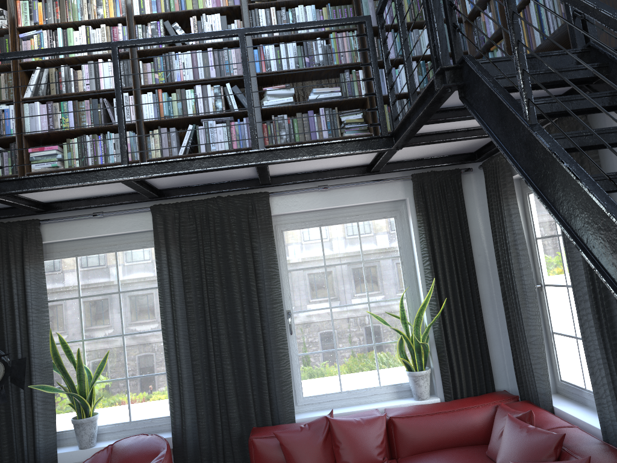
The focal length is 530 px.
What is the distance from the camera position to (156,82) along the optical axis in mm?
4143

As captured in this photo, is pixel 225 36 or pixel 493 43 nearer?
pixel 493 43

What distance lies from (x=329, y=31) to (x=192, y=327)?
2.54 meters

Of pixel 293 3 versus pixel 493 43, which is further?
pixel 293 3

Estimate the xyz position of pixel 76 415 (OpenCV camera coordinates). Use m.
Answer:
(-1.84, 1.63, 4.22)

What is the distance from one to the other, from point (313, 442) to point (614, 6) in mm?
3072

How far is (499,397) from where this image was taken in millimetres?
3908

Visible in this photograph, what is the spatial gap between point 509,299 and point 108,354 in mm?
3146

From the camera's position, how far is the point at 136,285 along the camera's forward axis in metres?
4.36

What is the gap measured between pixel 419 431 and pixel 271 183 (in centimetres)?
214

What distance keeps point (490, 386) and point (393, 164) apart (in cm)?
188

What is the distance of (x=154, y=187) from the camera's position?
4099mm

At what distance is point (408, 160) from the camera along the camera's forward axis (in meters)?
4.35

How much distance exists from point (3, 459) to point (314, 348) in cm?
243

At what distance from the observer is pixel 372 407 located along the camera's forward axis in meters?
4.15

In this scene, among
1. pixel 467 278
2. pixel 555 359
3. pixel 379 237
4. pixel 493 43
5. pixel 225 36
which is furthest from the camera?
pixel 379 237

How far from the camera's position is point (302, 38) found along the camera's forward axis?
4.30m

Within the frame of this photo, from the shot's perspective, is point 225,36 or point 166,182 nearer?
point 225,36

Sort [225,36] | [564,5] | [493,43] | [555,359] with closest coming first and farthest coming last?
1. [493,43]
2. [564,5]
3. [225,36]
4. [555,359]

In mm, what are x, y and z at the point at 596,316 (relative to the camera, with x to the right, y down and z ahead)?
(1534, 569, 2846)

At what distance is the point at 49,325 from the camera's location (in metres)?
4.12

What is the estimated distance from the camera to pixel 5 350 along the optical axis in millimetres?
4045

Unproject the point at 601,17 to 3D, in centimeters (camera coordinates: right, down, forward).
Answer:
(73, -48, 134)
